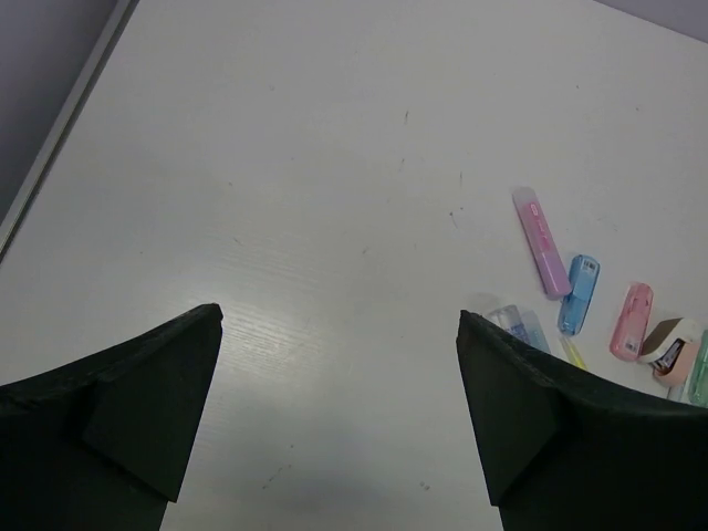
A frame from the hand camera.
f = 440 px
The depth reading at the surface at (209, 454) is 345 millimeters.
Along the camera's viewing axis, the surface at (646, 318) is 433 millimeters out.
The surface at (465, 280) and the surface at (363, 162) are 154 millimeters apart.
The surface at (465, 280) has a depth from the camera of 421 millimeters.
